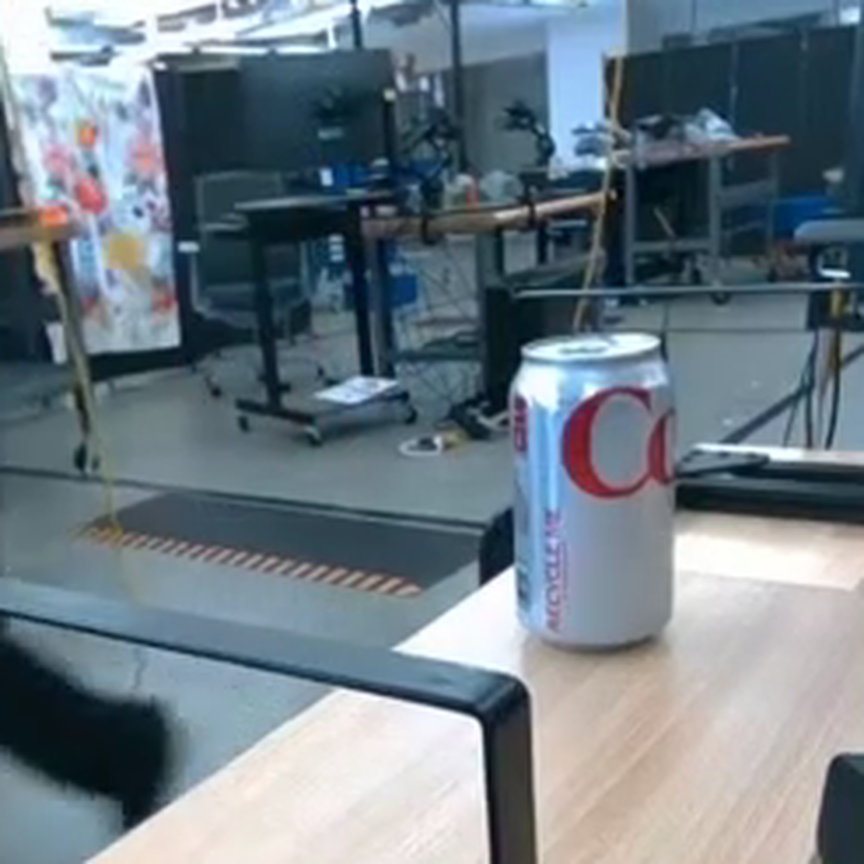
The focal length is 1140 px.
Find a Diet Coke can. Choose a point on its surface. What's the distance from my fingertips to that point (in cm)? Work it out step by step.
Where the fingertips would meet: pixel (405, 800), depth ~ 11.0 cm
Diet Coke can: pixel (589, 411), depth ~ 43.8 cm
Forward = object depth - fingertip depth = 43.8 - 11.0 = 32.8 cm
Right of the fingertips ~ 10.2 cm
Down from the fingertips ~ -9.3 cm
Total distance = sqrt(forward**2 + right**2 + down**2) = sqrt(32.8**2 + 10.2**2 + (-9.3)**2) = 35.6 cm
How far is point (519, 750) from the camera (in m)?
0.170
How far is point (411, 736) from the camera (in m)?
0.412
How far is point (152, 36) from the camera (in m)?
4.535
